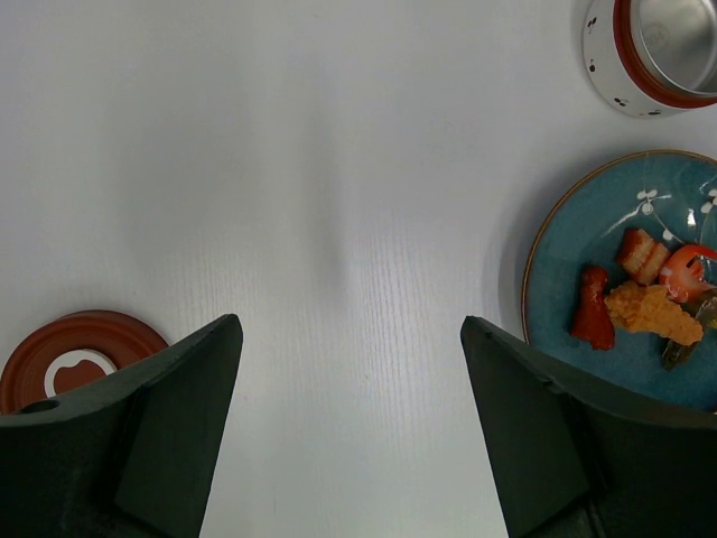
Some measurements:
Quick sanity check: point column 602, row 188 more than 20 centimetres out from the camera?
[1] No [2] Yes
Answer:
[2] Yes
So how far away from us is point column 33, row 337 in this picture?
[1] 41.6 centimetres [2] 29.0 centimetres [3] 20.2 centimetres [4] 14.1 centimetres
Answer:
[2] 29.0 centimetres
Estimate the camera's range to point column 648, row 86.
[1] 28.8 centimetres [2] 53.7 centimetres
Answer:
[1] 28.8 centimetres
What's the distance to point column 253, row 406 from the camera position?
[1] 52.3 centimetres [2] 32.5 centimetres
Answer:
[2] 32.5 centimetres
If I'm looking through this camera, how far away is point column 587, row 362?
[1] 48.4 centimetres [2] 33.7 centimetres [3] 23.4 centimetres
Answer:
[2] 33.7 centimetres
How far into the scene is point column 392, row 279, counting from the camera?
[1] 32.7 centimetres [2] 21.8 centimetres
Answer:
[1] 32.7 centimetres
